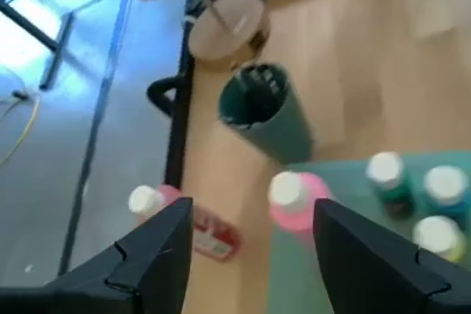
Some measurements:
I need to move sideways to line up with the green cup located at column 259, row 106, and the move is 4 centimetres to the right.
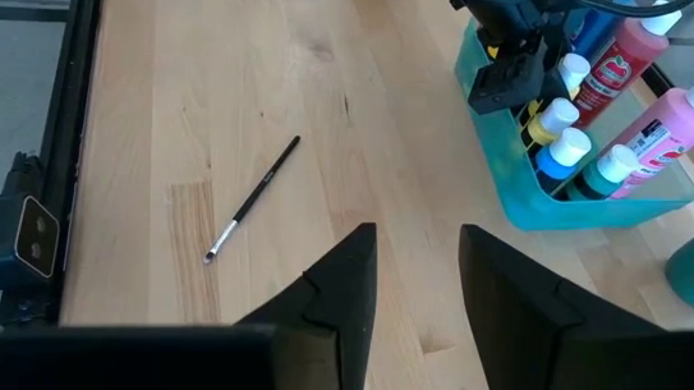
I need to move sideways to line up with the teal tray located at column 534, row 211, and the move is 13 centimetres to the right.
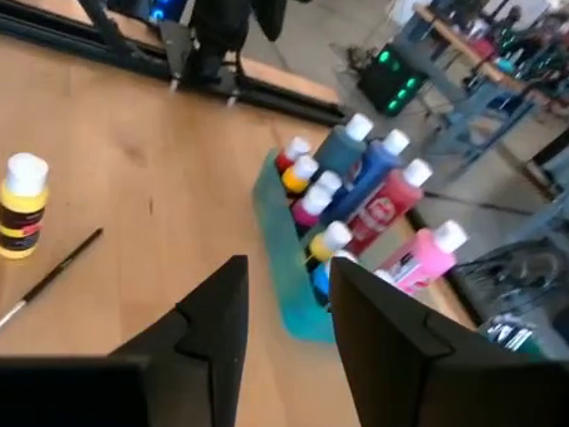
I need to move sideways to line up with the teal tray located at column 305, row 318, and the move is 4 centimetres to the right.
